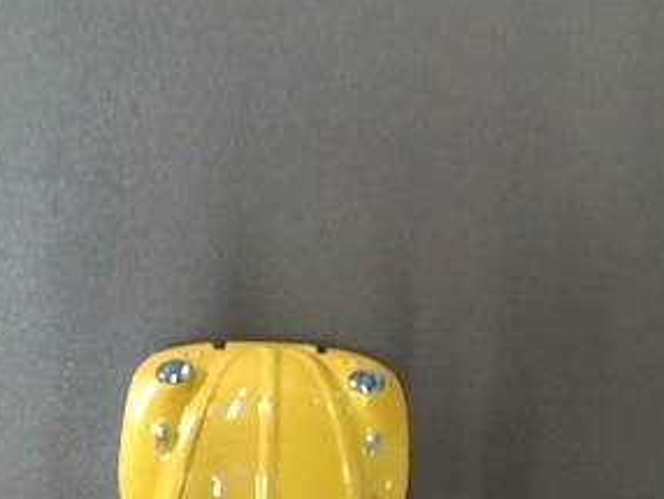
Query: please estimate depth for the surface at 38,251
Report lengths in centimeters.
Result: 16.0
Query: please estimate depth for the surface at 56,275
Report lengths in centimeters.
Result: 16.0
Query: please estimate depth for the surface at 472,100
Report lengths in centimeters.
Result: 16.8
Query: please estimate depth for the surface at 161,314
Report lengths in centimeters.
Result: 16.2
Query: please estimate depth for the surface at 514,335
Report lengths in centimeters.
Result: 16.7
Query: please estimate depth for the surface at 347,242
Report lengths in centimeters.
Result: 16.5
